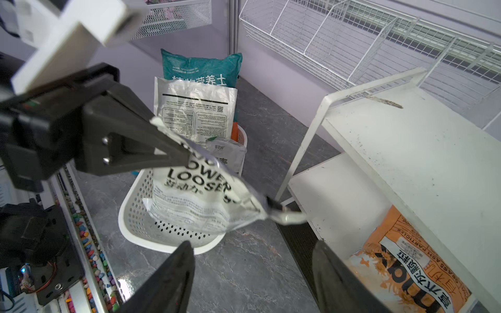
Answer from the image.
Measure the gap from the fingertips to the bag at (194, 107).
Something like 0.39 m.

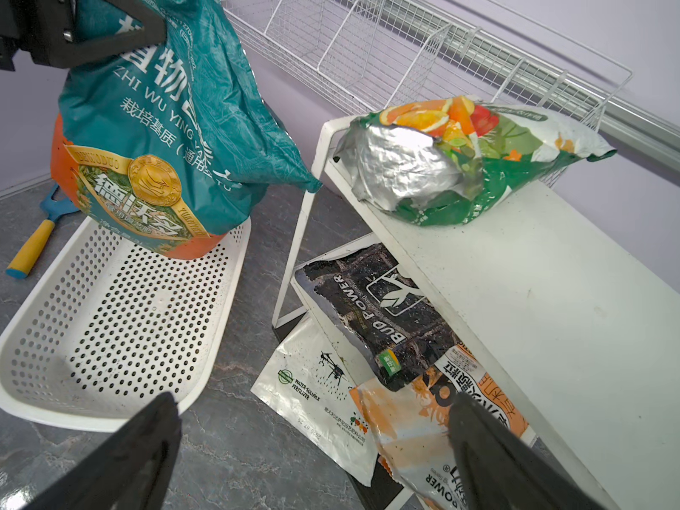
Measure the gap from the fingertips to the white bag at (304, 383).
Something like 0.36 m.

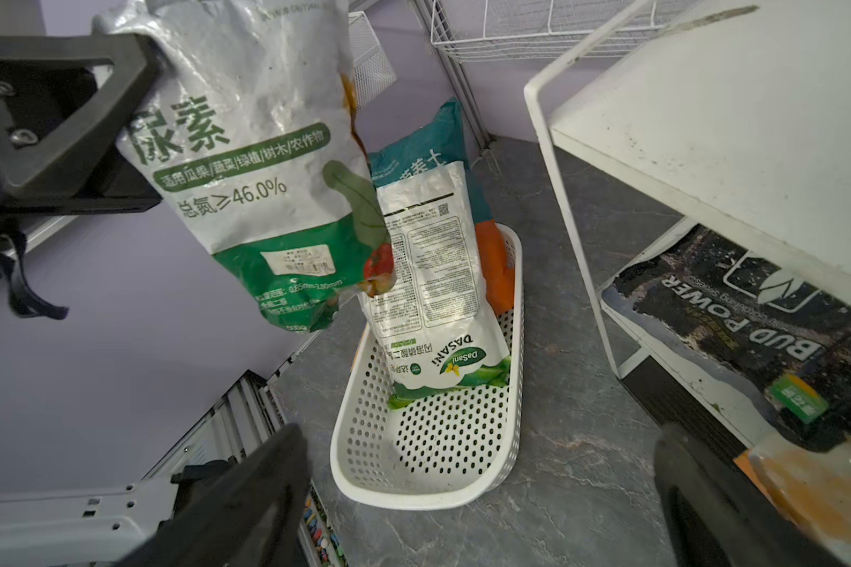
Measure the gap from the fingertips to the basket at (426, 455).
Something like 0.44 m.

